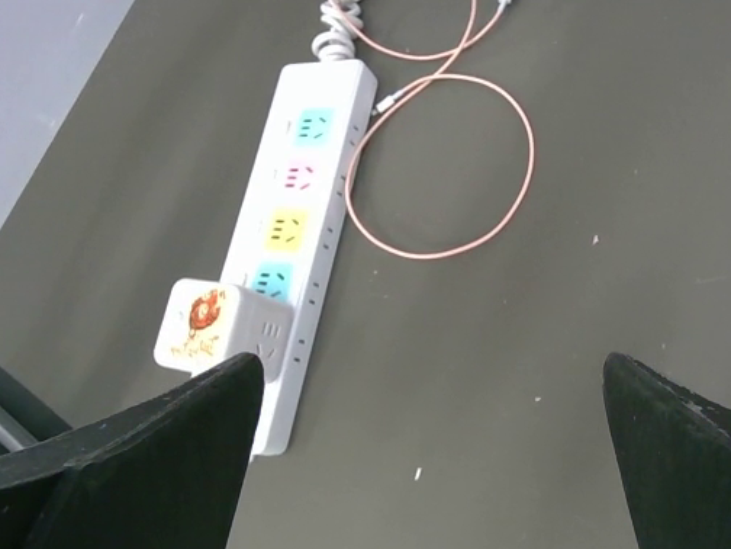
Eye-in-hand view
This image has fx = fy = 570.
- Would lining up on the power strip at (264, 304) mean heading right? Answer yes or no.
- No
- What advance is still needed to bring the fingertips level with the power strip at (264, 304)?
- Roughly 0.145 m
